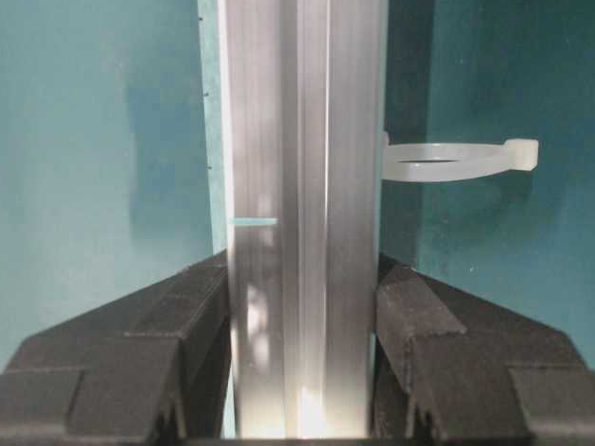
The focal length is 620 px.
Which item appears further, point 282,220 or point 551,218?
point 551,218

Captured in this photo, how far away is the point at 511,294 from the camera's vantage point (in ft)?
0.625

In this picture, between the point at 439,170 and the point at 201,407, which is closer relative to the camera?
the point at 201,407

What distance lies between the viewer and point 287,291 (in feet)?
0.420

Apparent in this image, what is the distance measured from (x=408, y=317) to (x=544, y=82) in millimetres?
99

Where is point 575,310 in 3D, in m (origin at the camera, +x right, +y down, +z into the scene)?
(0.087, 0.027, 0.193)

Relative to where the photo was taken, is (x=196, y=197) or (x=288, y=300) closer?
(x=288, y=300)

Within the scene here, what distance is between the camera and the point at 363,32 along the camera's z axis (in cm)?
11.6

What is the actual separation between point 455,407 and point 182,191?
0.116m

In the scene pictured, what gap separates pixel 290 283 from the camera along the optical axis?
12.8 cm

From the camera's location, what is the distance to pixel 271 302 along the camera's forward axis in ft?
0.421

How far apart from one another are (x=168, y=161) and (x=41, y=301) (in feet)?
0.200

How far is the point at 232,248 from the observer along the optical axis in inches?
4.98

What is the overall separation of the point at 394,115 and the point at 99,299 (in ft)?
0.339

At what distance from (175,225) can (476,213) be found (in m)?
0.088

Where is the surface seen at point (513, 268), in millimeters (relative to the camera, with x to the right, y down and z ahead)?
(66, 14, 187)

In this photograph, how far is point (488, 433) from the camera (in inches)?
3.02

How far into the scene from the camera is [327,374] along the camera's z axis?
0.132m

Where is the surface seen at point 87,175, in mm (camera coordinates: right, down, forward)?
(-59, -13, 173)

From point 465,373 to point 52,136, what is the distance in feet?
0.439

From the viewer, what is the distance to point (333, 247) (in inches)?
4.96
